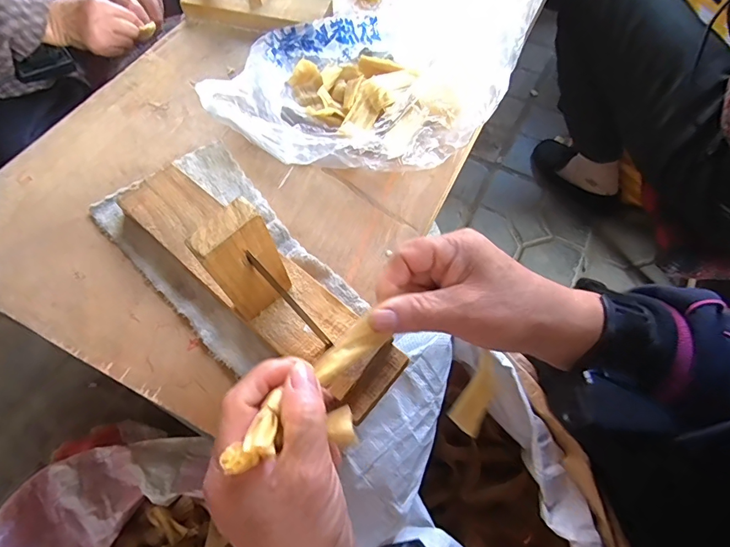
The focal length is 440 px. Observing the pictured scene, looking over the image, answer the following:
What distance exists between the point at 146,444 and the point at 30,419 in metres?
0.42

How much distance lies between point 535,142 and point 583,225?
0.781 feet

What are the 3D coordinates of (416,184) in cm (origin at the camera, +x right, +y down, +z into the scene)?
(5.0, -8.7, 41.9)

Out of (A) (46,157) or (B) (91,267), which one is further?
(A) (46,157)

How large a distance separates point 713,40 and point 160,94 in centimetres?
71.3

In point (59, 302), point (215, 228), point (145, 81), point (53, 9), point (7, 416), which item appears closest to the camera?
point (215, 228)

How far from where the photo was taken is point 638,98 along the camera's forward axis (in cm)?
65.0

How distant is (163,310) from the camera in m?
0.36

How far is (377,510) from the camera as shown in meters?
0.39

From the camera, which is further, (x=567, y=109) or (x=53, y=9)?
(x=567, y=109)

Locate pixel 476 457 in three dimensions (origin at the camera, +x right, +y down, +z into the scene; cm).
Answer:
(14.0, 22.7, 55.9)

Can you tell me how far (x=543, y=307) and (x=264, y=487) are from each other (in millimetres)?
178

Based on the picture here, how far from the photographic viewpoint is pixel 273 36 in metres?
0.44

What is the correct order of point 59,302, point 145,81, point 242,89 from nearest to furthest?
point 59,302 < point 242,89 < point 145,81

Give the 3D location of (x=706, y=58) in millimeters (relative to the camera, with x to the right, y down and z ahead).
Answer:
(460, -291, 561)

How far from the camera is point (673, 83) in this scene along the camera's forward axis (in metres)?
0.59

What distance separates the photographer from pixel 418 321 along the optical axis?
0.853ft

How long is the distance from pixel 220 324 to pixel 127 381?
7.4 centimetres

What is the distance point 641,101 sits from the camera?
65.3cm

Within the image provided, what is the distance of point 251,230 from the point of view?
0.848 ft

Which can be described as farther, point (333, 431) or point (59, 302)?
point (59, 302)

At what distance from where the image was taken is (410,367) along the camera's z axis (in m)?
0.41

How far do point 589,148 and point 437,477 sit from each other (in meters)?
0.65
